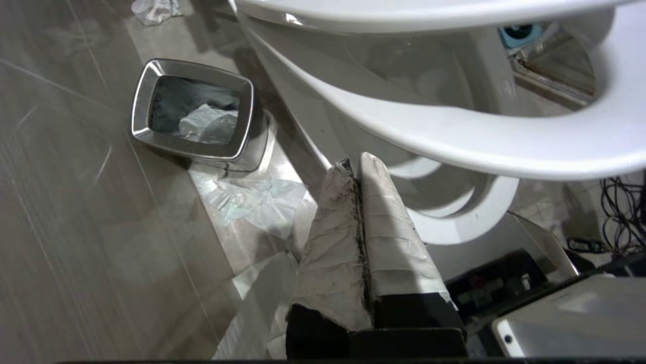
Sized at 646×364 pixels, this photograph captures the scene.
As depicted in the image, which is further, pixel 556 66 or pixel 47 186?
pixel 556 66

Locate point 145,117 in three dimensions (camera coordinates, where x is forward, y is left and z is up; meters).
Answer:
(0.620, 0.344, 0.128)

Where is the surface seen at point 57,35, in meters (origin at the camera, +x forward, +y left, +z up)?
(0.549, 0.453, 0.250)

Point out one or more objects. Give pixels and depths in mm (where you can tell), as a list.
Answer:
- bowl (383,65)
- seat (454,141)
- steel-rimmed bin (191,116): 748 mm

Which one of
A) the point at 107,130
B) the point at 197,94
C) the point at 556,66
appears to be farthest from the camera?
the point at 556,66

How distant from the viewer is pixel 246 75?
2.979ft

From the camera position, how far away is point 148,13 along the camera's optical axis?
0.874m

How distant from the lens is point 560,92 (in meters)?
0.967

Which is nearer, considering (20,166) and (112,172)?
(20,166)

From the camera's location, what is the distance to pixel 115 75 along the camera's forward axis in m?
0.675

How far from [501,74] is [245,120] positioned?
1.506 ft

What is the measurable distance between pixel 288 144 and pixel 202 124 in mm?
226

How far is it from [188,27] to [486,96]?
804 millimetres

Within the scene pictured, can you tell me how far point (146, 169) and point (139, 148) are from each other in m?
0.043

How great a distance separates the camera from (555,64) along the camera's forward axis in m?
0.930

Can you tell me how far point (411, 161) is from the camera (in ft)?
2.068

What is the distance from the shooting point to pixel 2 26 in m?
0.443

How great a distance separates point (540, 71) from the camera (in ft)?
3.150
